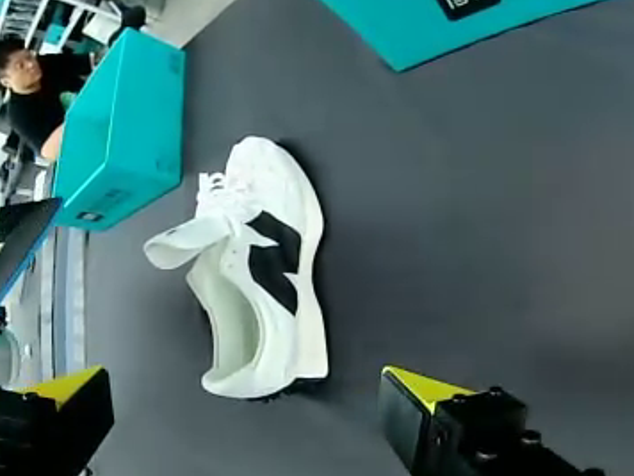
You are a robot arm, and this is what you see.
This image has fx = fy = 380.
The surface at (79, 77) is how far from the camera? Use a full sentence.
The surface at (79, 77) has a depth from the camera of 139.3 cm.
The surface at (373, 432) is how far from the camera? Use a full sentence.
The surface at (373, 432) has a depth from the camera of 32.9 cm.
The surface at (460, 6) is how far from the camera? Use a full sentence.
The surface at (460, 6) has a depth from the camera of 26.5 cm.
